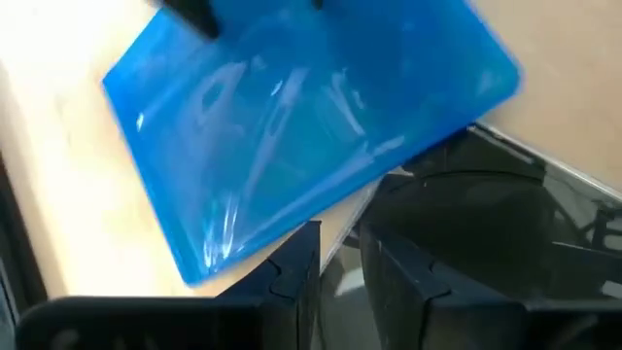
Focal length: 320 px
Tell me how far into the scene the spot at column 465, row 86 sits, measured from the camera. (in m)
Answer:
approximately 0.123 meters
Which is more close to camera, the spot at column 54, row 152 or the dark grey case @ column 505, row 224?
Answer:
the dark grey case @ column 505, row 224
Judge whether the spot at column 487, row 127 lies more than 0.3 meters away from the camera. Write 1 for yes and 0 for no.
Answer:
0
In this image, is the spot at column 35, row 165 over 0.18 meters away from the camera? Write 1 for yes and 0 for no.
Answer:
1
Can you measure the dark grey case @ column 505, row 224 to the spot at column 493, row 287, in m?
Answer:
approximately 0.023 meters
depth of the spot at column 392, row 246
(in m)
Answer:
approximately 0.084 meters
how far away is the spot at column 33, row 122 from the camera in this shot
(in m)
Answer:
approximately 0.273 meters
